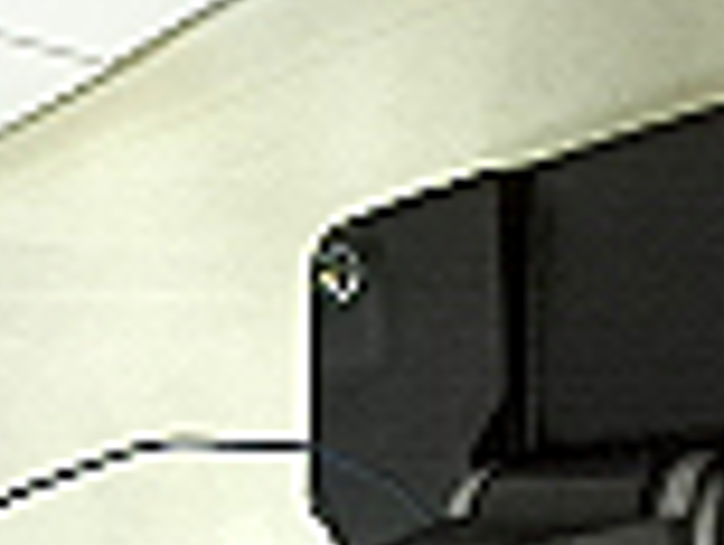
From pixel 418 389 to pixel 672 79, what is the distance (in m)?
0.429

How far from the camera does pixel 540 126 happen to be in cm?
95.9

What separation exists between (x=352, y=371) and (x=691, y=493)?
37.4 cm

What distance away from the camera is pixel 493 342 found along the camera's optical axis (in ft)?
2.144

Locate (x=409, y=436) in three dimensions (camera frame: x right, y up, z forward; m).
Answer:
(0.040, -0.137, 0.701)

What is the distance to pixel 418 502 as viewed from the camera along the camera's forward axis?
26.53 inches

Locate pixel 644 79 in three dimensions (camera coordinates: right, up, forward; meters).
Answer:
(0.296, 0.204, 0.872)

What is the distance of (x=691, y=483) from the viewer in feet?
1.469

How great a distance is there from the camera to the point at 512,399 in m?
0.640

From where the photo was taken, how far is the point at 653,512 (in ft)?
1.465

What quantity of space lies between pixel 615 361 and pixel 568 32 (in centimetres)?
47.6

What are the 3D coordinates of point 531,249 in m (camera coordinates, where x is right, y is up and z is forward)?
(0.138, 0.019, 0.681)

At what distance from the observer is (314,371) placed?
0.799 meters

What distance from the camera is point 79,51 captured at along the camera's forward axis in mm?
1456

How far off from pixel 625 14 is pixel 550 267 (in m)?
0.374

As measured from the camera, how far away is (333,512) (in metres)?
0.754
